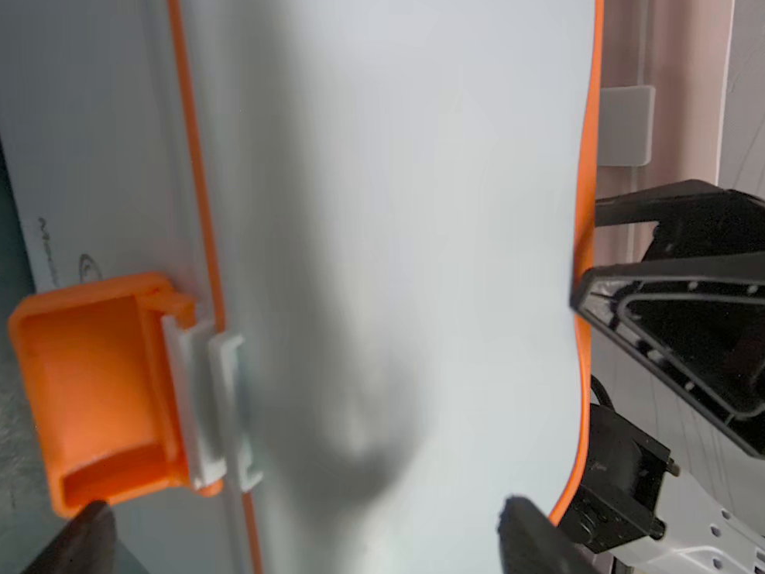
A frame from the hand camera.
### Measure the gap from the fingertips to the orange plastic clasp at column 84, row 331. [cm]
approximately 5.9 cm

